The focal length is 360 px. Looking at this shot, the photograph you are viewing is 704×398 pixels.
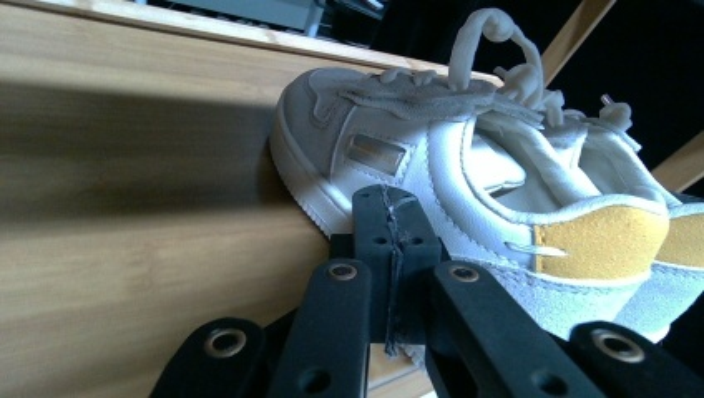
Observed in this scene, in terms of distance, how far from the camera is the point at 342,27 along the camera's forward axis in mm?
2171

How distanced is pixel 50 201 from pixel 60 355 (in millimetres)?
50

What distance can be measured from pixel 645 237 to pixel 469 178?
0.158 ft

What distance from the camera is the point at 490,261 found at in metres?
0.102

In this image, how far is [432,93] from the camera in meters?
0.135

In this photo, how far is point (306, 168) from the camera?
13.4 cm

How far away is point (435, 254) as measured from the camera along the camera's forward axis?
7.9 centimetres

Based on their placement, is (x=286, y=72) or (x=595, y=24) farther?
(x=595, y=24)

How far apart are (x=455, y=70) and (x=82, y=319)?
14.9 centimetres

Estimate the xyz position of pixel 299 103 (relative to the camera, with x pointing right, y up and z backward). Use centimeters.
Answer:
(-2.1, 4.0, -15.0)

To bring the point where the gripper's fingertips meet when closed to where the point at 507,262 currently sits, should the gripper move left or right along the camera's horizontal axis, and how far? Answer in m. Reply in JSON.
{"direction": "right", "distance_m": 0.033}

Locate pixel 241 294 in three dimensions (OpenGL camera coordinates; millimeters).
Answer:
(-34, -31, -114)

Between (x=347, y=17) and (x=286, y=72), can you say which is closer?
(x=286, y=72)

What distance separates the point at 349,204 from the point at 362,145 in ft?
0.071

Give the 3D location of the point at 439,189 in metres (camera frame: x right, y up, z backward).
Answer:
(0.028, 0.003, -0.112)

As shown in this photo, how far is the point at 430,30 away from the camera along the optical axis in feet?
4.496

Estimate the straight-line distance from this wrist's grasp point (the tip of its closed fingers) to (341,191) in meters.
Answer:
0.024

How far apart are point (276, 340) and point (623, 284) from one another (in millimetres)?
96

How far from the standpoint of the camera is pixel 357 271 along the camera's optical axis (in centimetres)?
7.3

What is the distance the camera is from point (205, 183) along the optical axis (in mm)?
139

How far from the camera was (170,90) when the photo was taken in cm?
16.9

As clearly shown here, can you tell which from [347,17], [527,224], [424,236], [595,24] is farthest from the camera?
[347,17]

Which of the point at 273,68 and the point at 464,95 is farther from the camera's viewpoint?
the point at 273,68

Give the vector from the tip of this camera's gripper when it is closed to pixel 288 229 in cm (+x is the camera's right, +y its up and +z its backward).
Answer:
(-3.5, -0.6, -2.7)

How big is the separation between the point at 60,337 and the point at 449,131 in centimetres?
12.2

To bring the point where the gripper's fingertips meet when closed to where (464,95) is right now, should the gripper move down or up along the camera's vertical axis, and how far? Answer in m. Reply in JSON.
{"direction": "up", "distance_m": 0.045}

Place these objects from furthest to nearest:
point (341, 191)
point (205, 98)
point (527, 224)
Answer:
point (205, 98) > point (341, 191) > point (527, 224)
